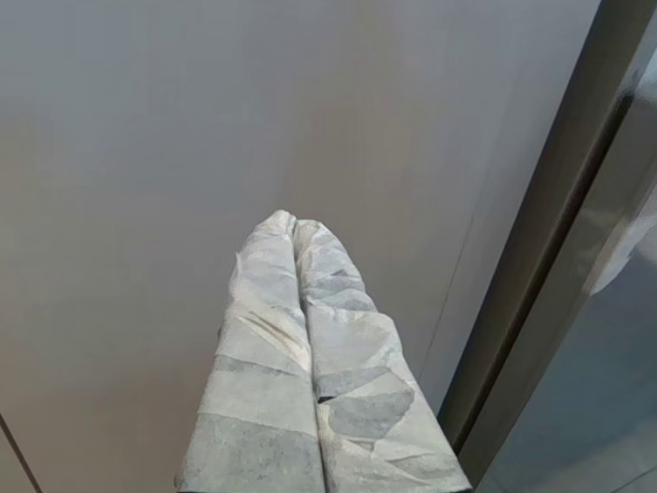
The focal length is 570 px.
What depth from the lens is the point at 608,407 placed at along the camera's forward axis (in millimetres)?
961

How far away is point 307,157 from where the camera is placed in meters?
0.430

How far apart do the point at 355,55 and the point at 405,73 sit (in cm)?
5.0

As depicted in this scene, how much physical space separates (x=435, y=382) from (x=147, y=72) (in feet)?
1.964

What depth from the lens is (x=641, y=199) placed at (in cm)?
54.8

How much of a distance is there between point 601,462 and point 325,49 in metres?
1.047

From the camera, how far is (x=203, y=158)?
0.382 meters

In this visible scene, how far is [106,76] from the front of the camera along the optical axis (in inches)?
12.35

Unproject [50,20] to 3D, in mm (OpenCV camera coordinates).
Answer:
(-144, -118, 281)

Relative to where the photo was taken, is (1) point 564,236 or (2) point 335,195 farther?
(1) point 564,236

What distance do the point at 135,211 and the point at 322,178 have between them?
0.148 metres

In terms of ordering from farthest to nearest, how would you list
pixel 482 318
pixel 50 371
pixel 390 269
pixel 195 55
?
pixel 482 318
pixel 390 269
pixel 50 371
pixel 195 55

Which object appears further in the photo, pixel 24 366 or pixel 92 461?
pixel 92 461

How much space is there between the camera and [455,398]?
0.859 m

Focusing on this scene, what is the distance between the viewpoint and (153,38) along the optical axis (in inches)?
12.42

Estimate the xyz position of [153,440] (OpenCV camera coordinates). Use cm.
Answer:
(-18.1, 20.1, 56.2)

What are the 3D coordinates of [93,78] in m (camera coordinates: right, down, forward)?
(-0.134, -0.096, 0.311)

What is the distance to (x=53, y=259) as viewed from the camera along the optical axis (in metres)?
0.369

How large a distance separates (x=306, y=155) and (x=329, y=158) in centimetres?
2.1

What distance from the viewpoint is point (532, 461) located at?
95.2cm

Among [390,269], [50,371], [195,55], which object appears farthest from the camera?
[390,269]

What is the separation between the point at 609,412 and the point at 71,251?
925 mm

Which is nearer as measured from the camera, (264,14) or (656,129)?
(264,14)
